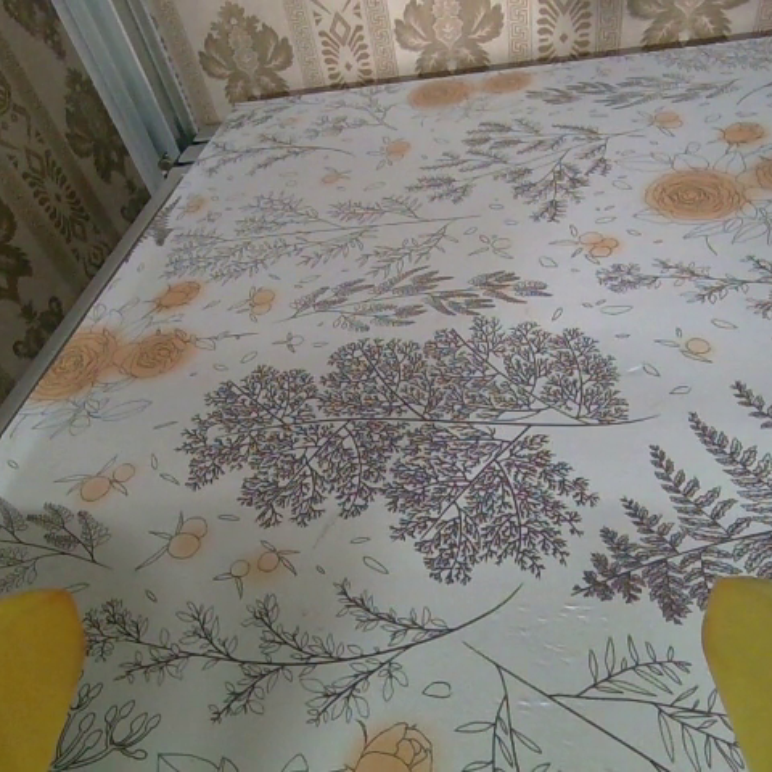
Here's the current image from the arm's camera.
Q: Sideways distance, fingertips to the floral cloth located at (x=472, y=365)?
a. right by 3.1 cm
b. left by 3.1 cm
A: a. right by 3.1 cm
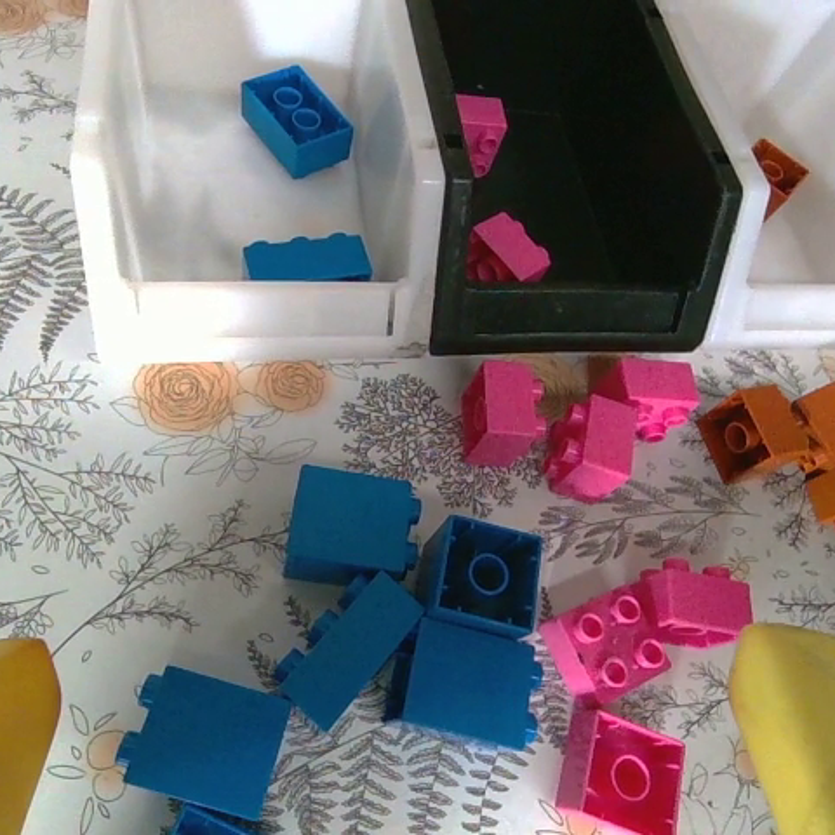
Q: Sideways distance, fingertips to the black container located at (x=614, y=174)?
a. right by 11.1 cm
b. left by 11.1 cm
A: a. right by 11.1 cm
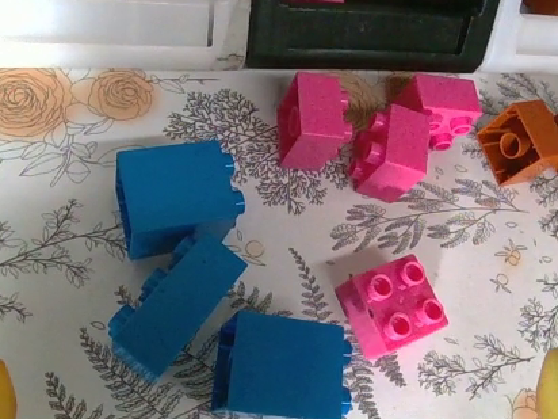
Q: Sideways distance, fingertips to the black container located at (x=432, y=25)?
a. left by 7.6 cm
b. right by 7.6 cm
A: b. right by 7.6 cm
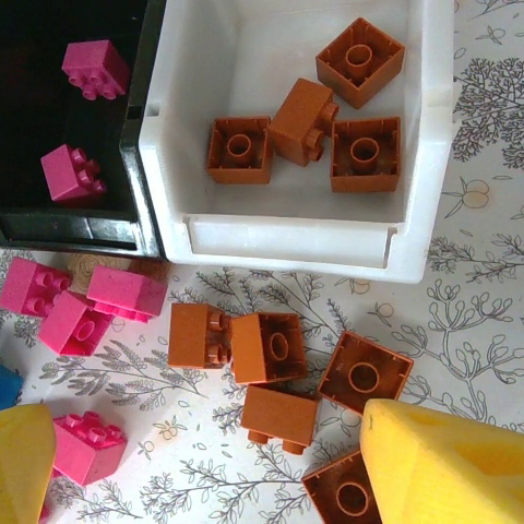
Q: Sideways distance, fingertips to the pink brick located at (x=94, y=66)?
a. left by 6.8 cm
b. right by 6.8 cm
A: a. left by 6.8 cm
